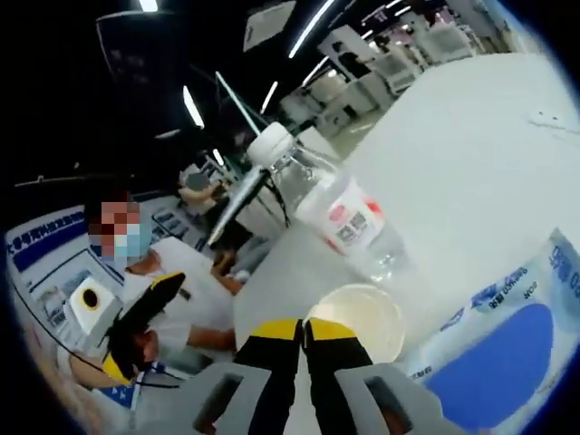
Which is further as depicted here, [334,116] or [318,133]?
[334,116]

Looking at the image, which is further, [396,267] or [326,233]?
[396,267]

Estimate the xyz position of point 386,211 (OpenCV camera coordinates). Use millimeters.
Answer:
(122, -20, 249)

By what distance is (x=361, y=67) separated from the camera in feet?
7.027

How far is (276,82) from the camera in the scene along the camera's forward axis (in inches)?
157.89

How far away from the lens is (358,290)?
11.5 centimetres

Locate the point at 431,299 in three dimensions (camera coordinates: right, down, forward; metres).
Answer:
(0.113, 0.063, 0.125)

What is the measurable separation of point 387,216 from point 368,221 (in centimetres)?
12.7

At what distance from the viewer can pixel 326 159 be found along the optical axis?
13.0 cm

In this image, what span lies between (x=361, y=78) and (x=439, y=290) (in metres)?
3.447

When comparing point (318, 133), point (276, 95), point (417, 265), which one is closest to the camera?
point (417, 265)

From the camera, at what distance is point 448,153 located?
0.676ft

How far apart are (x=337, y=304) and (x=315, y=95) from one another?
17.356 ft

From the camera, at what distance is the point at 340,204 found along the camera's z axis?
0.128m

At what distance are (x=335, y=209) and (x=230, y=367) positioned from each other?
11.1 cm

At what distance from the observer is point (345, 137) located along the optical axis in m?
3.195

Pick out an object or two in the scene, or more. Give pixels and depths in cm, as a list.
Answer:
- cup (355,319): 10.6 cm

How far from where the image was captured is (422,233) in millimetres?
180
